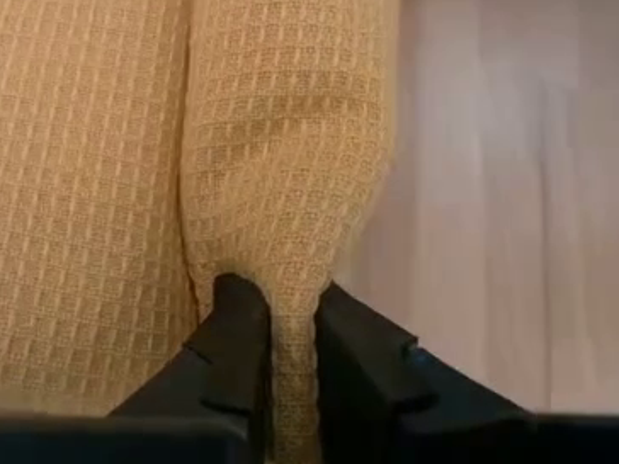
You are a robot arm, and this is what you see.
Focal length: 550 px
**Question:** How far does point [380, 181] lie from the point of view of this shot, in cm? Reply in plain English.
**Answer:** 10.9 centimeters or so.

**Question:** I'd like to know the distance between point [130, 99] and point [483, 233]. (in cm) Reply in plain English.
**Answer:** Roughly 11.6 centimeters.

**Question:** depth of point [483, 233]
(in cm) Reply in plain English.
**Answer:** I'd estimate 18.1 centimeters.

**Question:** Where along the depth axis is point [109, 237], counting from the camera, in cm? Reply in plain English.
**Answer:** The camera is 11.2 centimeters from point [109, 237].

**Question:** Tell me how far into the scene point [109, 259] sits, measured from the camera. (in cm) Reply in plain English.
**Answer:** Around 11.1 centimeters.

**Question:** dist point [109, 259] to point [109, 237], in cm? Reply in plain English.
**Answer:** Around 0.5 centimeters, point to point.

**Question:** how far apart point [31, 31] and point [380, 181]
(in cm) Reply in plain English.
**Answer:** Just about 8.2 centimeters.

